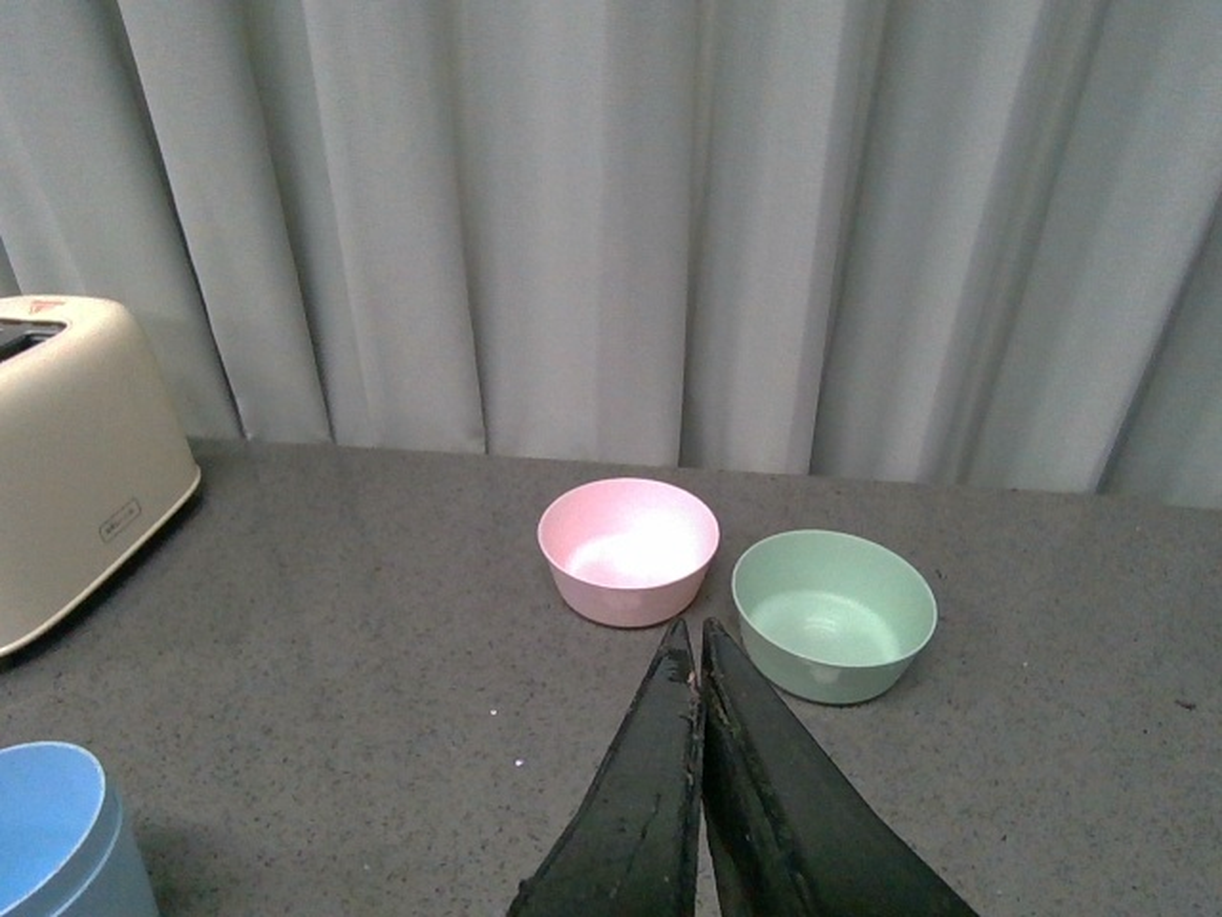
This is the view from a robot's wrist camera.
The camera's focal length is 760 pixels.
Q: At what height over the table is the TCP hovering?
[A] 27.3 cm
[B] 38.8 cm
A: A
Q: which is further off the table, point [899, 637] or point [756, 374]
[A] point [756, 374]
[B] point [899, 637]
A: A
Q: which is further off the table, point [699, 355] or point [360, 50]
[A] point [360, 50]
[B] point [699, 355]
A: A
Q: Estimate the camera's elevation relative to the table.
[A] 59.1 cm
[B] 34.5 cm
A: B
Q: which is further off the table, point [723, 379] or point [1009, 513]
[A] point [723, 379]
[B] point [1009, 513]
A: A
